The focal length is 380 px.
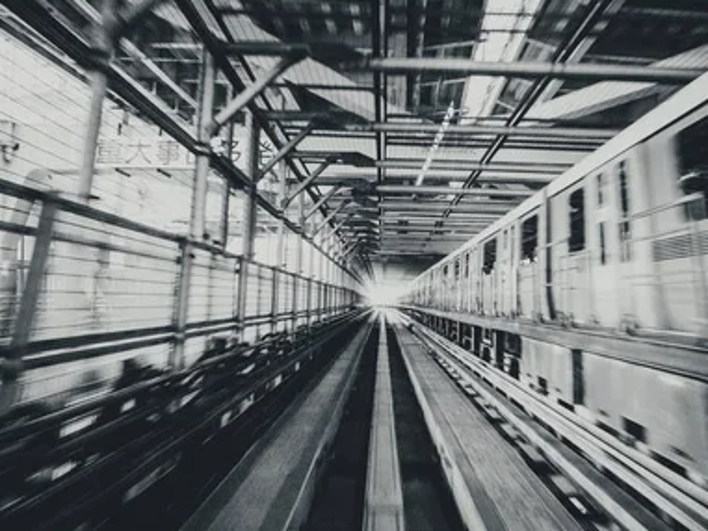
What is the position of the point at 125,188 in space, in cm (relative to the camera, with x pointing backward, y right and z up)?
(-937, -515, 177)

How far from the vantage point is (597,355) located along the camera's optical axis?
3.13m

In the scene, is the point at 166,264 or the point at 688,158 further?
the point at 166,264

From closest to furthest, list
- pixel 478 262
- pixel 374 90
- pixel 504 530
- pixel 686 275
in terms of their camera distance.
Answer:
pixel 504 530 < pixel 686 275 < pixel 374 90 < pixel 478 262

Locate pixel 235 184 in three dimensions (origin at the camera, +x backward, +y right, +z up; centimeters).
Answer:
(-629, -182, 128)

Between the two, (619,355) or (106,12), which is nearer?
(619,355)

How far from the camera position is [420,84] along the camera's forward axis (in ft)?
21.2

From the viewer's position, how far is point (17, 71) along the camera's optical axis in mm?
3682

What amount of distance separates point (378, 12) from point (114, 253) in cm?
396

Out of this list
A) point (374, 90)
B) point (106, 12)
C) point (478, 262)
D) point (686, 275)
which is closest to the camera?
point (686, 275)

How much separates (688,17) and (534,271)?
3961 mm

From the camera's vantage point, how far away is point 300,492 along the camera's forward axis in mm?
2386

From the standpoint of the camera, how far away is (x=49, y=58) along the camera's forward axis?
11.5 feet

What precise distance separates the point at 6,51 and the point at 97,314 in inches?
109

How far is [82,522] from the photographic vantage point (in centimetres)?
195

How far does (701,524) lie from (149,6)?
5272 mm

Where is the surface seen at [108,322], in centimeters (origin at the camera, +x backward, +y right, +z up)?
(-326, -193, -46)

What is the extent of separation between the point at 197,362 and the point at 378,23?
4615mm

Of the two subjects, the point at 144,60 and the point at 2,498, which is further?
the point at 144,60

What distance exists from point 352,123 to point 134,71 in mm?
3569

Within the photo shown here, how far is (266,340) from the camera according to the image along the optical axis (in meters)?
6.89

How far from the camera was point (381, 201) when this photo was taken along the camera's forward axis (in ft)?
42.9

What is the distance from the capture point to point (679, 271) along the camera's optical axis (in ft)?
7.73
